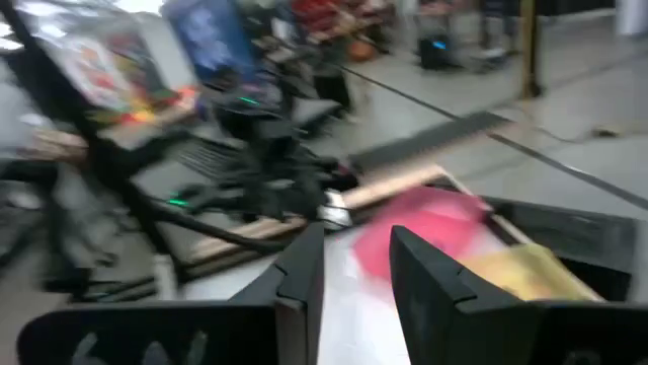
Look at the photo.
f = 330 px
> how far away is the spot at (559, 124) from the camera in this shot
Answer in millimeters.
About 2608 mm.
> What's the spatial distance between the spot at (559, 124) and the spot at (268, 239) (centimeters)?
About 273 cm.
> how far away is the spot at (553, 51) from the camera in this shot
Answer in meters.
About 4.10 m.
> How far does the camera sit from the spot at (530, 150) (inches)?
About 94 in.
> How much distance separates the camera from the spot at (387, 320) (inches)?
About 23 in.
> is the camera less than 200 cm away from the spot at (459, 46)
No.
